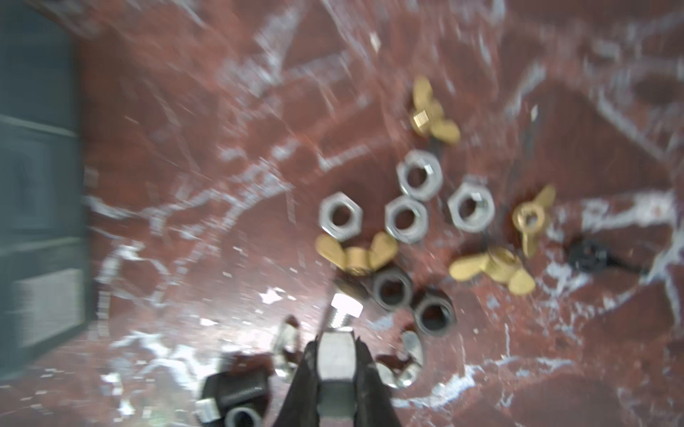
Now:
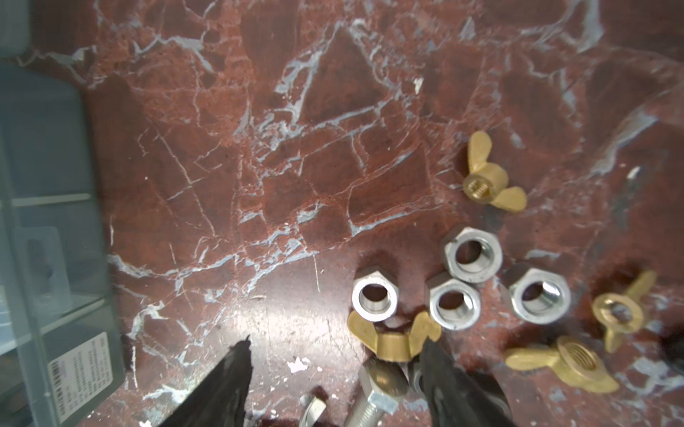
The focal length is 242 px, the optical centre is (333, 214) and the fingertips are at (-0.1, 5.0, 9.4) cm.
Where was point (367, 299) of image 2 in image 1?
[335, 221]
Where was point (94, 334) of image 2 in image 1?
[66, 267]
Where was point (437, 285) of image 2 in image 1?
[390, 201]
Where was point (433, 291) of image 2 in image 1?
[387, 207]
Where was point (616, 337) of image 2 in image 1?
[530, 241]
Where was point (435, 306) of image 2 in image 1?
[390, 221]
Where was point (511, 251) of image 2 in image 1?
[449, 175]
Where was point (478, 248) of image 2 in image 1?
[424, 174]
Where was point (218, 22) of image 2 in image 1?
out of view
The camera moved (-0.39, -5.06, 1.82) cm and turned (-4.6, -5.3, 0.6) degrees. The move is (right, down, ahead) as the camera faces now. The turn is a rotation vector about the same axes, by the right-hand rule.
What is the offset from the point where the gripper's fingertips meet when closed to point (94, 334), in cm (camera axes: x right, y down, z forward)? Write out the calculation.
Match in image 1: (66, 267)
Lens distortion: small
Without the rotation = (66, 267) rotated by (4.6, 5.3, -0.6) degrees = (115, 246)
Parallax in y = 246 - 334 = -88 px
Pixels from centre = 246 - 214 = 32 px
Depth = (focal length * move down - pixels from centre * move ahead) / parallax = (242 * (-5.06) - 32 * 1.82) / (-88) = (-1224.52 - 58.24) / (-88) = -1282.76 / (-88) = 14.6 cm
Right of the camera: about -14.5 cm
Down from the camera: about 6.7 cm
Offset = (right, down, depth) - fingertips = (-14.5, 6.7, 14.6) - (-0.1, 5.0, 9.4) = (-14.4, 1.7, 5.2) cm
Between the fingers? no
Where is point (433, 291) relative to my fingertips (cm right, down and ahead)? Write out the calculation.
Match in image 1: (387, 207)
Lens distortion: small
Without the rotation = (387, 207) rotated by (4.6, 5.3, -0.6) degrees = (411, 186)
Parallax in y = 186 - 291 = -105 px
Pixels from centre = 186 - 214 = -28 px
Depth = (focal length * move down - pixels from centre * move ahead) / parallax = (242 * (-5.06) - (-28) * 1.82) / (-105) = (-1224.52 - (-50.96)) / (-105) = -1173.56 / (-105) = 11.2 cm
Right of the camera: about 4.6 cm
Down from the camera: about 3.3 cm
Offset = (right, down, depth) - fingertips = (4.6, 3.3, 11.2) - (-0.1, 5.0, 9.4) = (4.7, -1.7, 1.8) cm
Between the fingers? no
